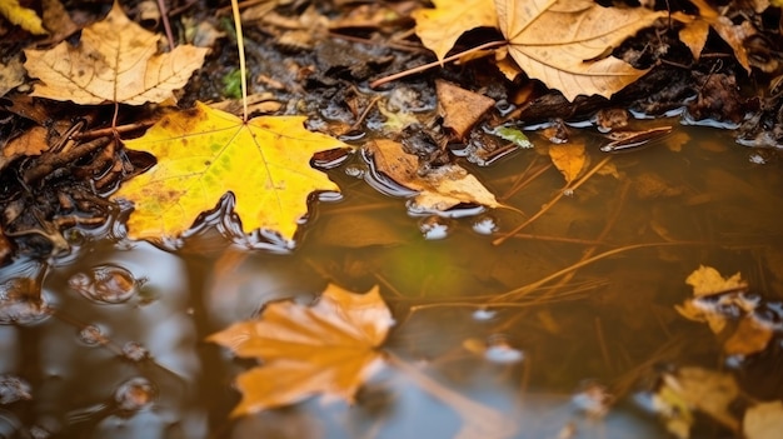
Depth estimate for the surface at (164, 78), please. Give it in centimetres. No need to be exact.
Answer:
Roughly 51cm.
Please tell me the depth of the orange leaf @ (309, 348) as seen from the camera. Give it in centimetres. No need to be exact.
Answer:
42cm or so.
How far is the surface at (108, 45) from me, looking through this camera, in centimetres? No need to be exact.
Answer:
It's 52cm away.
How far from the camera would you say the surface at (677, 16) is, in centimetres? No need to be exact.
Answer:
Depth: 55cm.
